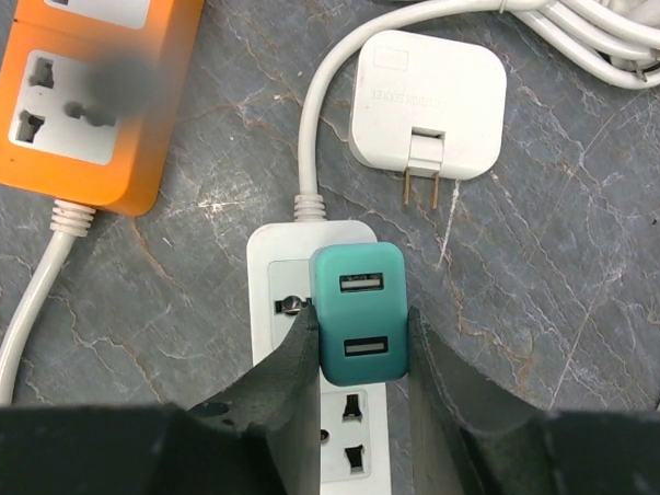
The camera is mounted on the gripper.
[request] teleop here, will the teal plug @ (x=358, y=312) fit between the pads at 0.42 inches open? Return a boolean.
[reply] false
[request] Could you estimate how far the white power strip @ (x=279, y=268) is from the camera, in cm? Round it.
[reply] That's 17 centimeters.
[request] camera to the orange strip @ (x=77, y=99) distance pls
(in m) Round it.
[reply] The depth is 0.16 meters.
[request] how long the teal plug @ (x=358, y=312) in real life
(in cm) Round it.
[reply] About 4 centimeters.
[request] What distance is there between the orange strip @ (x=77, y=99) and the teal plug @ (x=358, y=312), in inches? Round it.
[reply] Just about 5 inches.
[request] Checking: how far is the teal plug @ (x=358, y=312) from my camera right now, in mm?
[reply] Maybe 132 millimeters.
